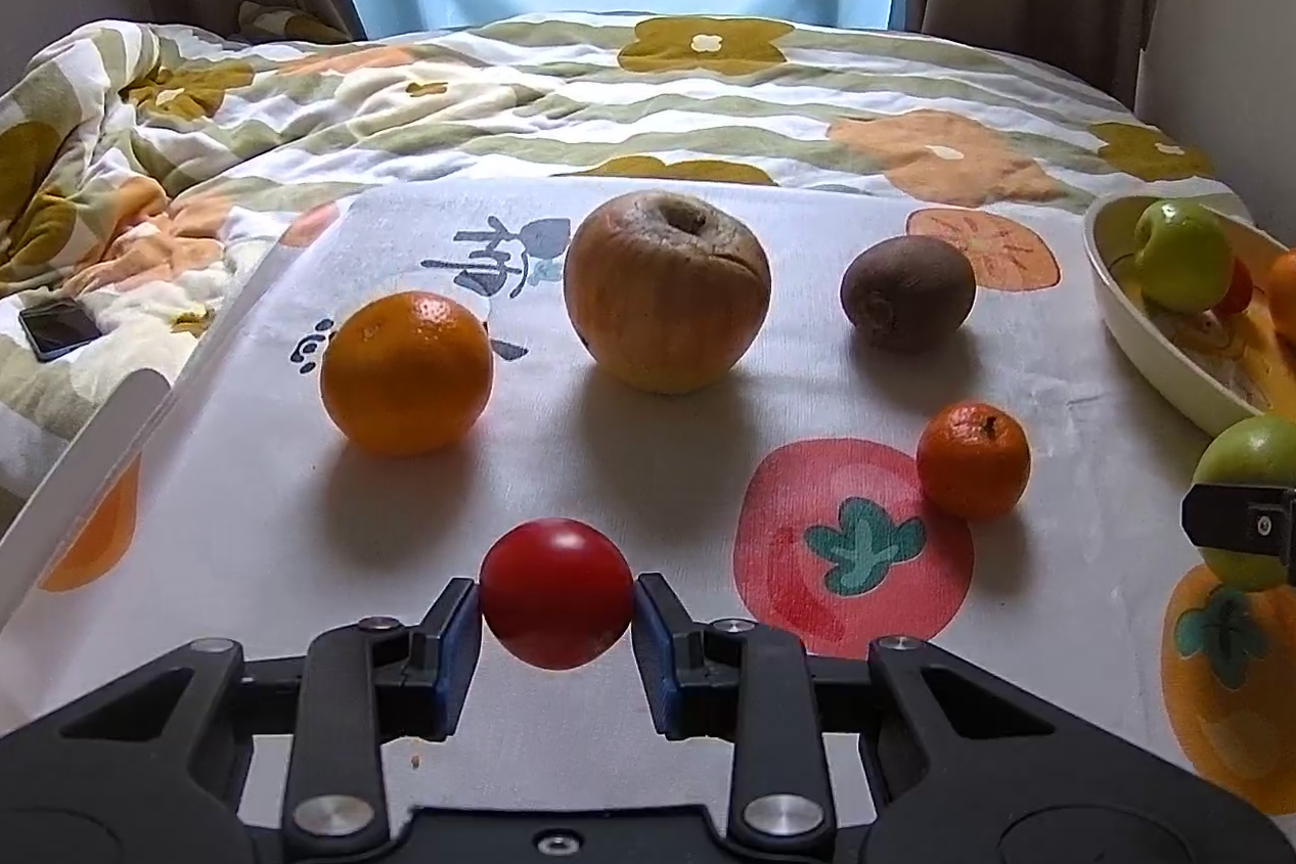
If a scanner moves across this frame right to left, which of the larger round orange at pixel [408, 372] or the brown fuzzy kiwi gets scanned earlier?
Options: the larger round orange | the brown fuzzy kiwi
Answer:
the brown fuzzy kiwi
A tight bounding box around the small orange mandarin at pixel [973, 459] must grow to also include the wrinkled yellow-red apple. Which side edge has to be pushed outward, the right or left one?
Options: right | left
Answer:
left
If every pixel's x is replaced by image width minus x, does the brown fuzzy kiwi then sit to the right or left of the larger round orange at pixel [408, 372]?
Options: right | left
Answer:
left
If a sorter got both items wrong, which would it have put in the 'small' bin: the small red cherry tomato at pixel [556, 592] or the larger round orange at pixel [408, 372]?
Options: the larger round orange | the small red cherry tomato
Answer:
the larger round orange
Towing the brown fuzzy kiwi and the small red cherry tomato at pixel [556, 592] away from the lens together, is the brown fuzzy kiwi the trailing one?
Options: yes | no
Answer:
no
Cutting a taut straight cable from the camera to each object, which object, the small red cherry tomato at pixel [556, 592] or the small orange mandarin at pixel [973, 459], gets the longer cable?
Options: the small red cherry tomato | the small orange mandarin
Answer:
the small orange mandarin
